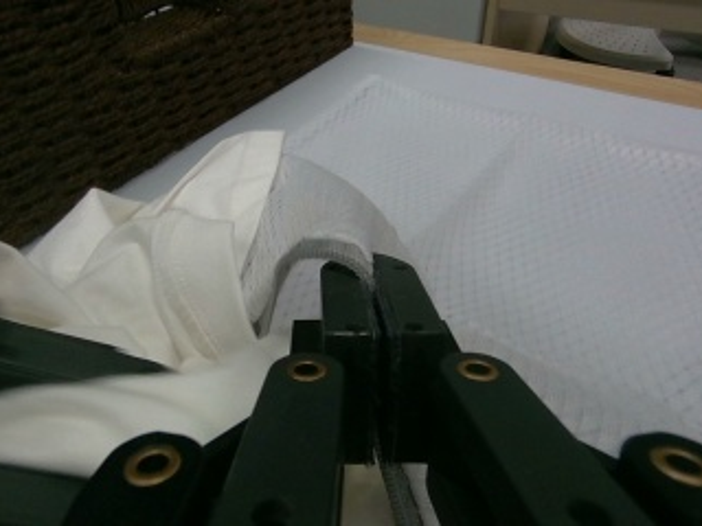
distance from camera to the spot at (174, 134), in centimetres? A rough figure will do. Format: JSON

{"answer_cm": 31}

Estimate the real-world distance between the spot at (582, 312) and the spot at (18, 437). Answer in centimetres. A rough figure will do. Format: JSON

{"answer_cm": 21}

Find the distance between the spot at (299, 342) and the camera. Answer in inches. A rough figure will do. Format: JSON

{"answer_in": 3}

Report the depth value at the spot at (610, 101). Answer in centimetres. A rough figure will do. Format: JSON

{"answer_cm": 34}

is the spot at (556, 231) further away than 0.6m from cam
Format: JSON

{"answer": false}

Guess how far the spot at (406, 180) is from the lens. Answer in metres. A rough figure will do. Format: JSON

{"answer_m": 0.29}

